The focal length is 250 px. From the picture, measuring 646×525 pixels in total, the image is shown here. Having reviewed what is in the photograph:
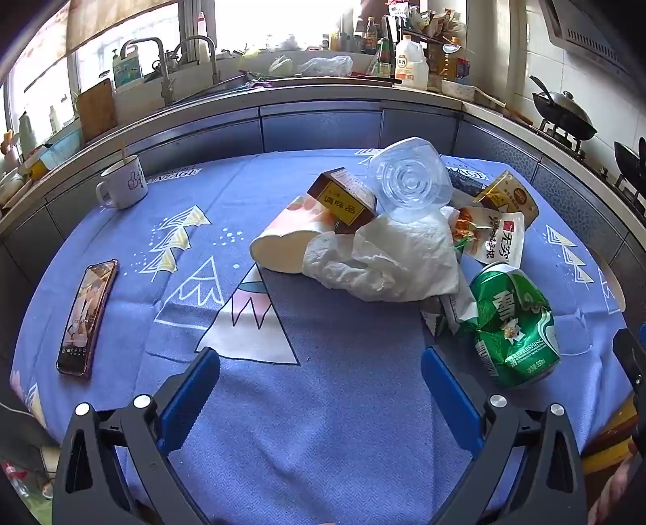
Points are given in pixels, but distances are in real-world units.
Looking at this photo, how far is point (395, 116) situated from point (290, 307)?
0.769m

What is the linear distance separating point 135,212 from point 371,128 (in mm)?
701

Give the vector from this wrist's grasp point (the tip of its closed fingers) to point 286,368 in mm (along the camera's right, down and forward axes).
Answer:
(-26, 36, 53)

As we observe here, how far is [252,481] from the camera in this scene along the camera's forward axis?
0.407ft

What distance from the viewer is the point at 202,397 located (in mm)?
87

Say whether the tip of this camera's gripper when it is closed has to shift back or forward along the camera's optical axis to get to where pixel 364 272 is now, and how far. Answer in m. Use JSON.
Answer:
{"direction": "forward", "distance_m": 0.056}

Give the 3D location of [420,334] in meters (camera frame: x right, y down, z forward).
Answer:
(0.086, 0.049, 0.196)

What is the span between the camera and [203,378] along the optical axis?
9.0 cm

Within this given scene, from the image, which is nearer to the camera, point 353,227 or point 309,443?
point 309,443

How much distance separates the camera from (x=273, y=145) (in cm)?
62.2

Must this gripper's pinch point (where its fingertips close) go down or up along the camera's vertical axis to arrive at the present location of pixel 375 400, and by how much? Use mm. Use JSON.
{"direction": "down", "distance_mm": 55}

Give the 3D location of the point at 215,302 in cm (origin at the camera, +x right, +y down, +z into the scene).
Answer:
(-10.0, 2.4, 22.3)

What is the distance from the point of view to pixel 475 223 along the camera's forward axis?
0.859ft

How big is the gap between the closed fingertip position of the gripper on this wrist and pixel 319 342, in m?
0.069

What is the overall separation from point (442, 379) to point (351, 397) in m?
0.096

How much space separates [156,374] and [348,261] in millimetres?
197

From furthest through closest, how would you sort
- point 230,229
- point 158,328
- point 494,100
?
1. point 494,100
2. point 230,229
3. point 158,328

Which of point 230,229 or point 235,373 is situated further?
point 230,229

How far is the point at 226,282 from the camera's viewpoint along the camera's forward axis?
0.779 feet

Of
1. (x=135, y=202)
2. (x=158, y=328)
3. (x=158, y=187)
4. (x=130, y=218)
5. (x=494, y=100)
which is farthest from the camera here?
(x=494, y=100)

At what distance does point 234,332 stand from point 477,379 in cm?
21.3

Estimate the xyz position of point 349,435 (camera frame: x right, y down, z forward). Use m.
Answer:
(0.020, 0.111, 0.148)

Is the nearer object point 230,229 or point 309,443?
point 309,443

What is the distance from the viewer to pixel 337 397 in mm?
167

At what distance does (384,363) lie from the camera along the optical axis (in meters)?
0.182

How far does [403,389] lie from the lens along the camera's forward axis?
16.7 centimetres

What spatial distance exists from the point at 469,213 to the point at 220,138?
2.000 ft
